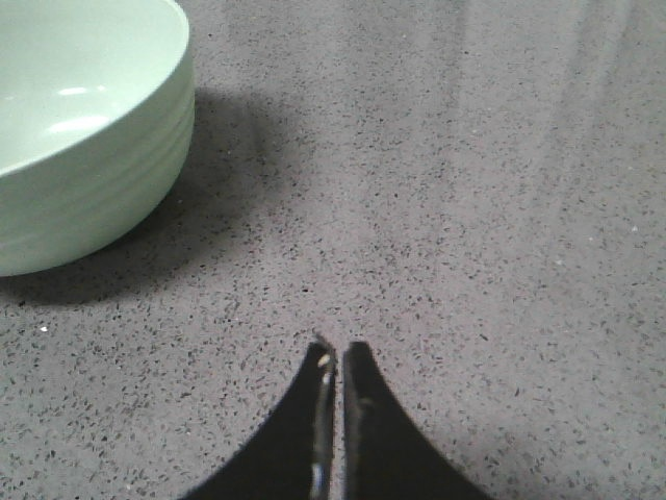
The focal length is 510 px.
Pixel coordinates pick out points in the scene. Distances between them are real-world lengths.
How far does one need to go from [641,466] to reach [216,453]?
0.164 meters

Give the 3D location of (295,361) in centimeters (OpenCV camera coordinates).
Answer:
(-1.9, 5.6, 23.3)

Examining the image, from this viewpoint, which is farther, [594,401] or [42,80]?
[42,80]

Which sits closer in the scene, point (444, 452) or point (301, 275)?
point (444, 452)

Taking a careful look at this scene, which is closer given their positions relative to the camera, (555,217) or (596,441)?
(596,441)

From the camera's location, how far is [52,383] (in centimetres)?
23.3

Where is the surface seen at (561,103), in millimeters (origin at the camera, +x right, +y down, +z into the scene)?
(156, -94, 356)

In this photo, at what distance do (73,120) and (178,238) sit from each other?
0.130m

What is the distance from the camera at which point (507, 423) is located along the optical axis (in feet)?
0.682

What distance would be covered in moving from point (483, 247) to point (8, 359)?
0.241 meters

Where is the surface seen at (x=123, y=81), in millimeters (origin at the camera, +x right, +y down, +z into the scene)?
(-141, -103, 338)

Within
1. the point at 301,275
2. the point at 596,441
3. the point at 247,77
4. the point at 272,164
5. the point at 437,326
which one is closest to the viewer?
the point at 596,441

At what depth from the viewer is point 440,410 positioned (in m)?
0.213

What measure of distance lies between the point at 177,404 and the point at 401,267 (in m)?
0.126

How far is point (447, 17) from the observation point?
45.9 cm

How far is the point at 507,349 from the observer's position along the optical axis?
23.0 centimetres

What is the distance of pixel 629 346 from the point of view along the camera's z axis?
0.228m

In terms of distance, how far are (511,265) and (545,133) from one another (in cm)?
11.8

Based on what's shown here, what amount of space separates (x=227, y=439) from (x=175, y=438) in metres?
0.022

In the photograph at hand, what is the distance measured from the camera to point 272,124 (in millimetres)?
363

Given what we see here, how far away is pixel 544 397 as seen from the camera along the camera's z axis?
21.4cm

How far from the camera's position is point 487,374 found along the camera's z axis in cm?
22.3

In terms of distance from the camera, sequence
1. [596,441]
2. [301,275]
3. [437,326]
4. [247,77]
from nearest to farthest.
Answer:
[596,441] → [437,326] → [301,275] → [247,77]
